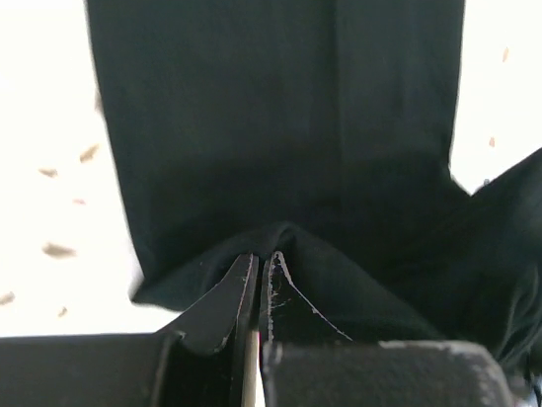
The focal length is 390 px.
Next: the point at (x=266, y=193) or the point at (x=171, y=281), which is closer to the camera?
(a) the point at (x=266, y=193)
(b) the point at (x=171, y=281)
b
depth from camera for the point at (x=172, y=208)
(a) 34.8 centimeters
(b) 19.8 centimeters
b
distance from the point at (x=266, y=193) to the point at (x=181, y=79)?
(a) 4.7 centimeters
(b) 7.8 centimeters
b
